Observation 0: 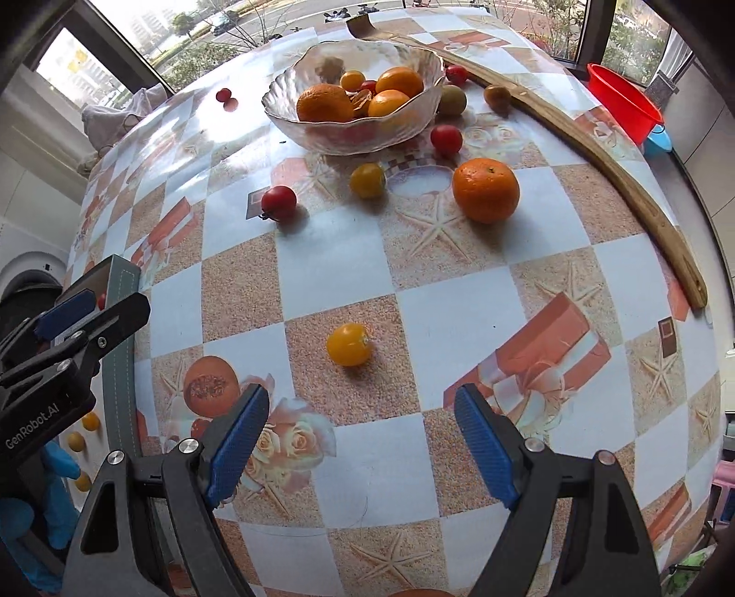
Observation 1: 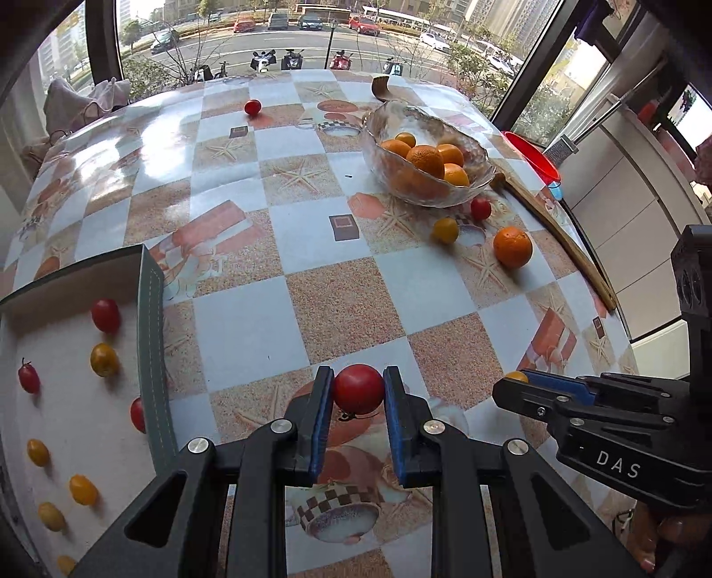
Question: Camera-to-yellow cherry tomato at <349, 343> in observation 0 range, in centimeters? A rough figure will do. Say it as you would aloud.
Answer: thirteen centimetres

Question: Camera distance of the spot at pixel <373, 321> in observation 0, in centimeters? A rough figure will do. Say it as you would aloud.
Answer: fifteen centimetres

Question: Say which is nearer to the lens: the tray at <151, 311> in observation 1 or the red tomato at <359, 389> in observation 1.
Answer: the red tomato

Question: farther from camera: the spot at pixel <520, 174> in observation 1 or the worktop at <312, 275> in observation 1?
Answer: the spot at pixel <520, 174> in observation 1

